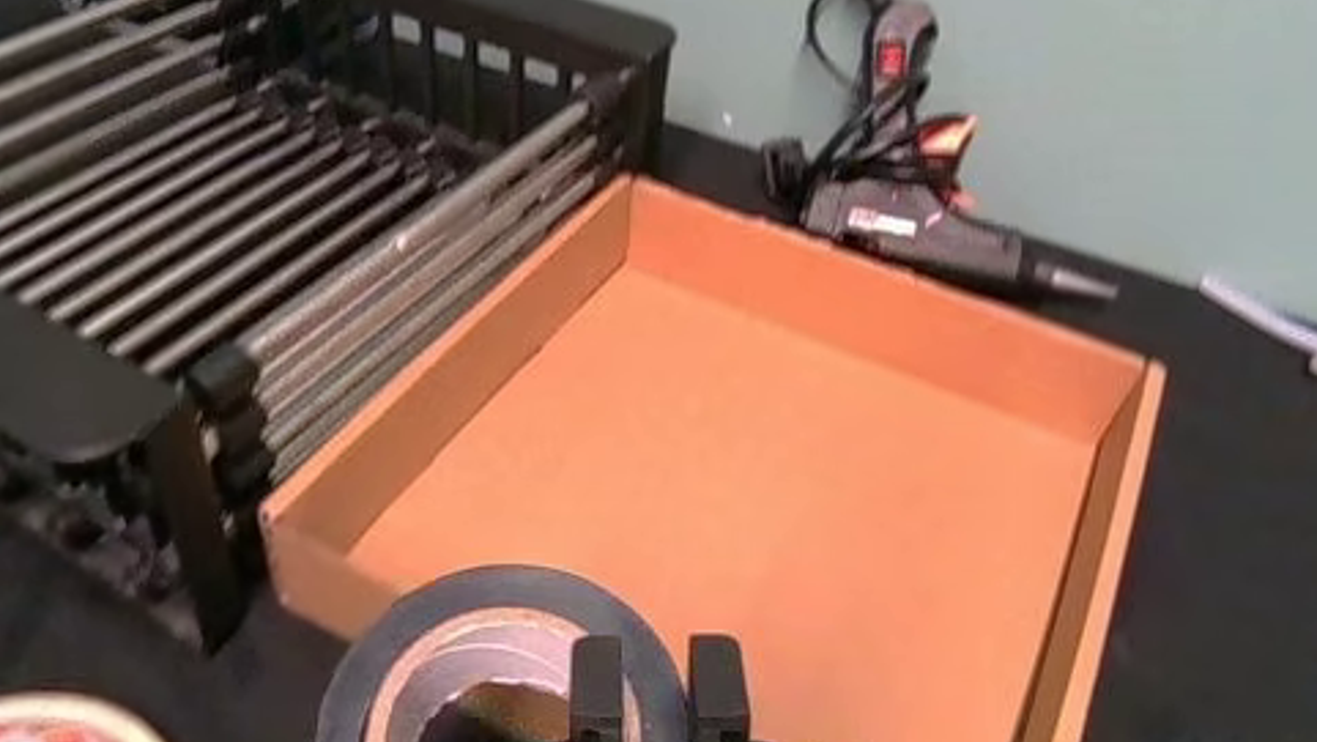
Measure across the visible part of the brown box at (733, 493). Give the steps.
Actual span ≈ 20.1 cm
Edges: (419, 359), (1099, 649)
Span in pixels = √((1099 - 419)² + (649 - 359)²) = 739 px
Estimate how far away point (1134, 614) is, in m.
0.319
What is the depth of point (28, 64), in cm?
45.3
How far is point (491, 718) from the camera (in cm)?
26.8
